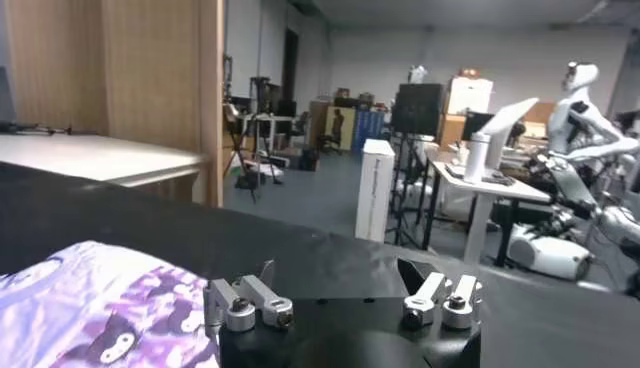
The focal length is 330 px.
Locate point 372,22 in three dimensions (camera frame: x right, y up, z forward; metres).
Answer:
(1.118, 3.700, 7.273)

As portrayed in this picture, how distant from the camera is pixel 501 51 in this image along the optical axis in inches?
268.73

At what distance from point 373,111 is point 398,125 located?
5.103 metres

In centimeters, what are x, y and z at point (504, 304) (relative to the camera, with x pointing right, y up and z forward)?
(26.2, -16.5, 46.9)

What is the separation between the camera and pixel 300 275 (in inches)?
18.99

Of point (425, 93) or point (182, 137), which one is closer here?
point (182, 137)

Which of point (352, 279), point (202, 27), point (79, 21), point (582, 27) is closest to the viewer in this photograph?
point (352, 279)

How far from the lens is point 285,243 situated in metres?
0.585

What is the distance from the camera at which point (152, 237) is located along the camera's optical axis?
0.545 metres

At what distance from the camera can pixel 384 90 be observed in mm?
7531

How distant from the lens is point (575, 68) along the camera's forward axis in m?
2.286

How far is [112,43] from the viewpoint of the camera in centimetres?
160.2

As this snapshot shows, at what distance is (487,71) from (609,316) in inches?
302.86

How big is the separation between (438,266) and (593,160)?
88.51 inches

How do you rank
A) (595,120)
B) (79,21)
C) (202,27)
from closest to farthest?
(202,27) < (79,21) < (595,120)

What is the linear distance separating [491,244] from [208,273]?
3255 mm

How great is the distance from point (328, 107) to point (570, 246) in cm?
562.1

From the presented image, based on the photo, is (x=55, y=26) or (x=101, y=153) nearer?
(x=101, y=153)

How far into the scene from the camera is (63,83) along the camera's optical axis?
181.0 centimetres

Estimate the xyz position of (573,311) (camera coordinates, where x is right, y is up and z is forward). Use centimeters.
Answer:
(36.2, -17.6, 47.0)

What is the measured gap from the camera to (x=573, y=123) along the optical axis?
7.443 feet

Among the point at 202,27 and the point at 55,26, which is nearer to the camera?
the point at 202,27

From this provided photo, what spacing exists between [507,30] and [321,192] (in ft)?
18.447
